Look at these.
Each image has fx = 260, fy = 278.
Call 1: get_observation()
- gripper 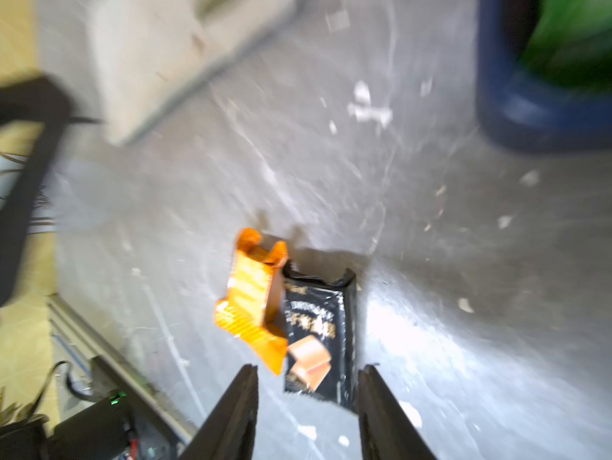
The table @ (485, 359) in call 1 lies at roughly 11.9 cm from the camera.
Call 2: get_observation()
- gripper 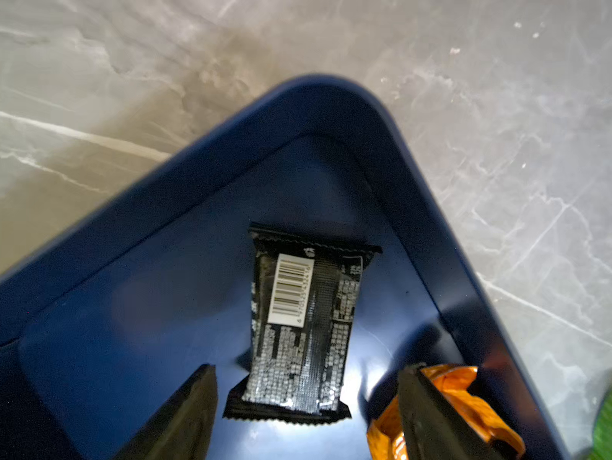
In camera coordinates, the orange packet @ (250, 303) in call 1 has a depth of 16.7 cm.
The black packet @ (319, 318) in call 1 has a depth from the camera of 14.5 cm.
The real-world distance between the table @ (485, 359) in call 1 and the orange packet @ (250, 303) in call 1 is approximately 12.7 cm.
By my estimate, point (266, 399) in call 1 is 19.3 cm from the camera.
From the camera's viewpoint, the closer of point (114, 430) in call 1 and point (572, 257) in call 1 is point (572, 257) in call 1.
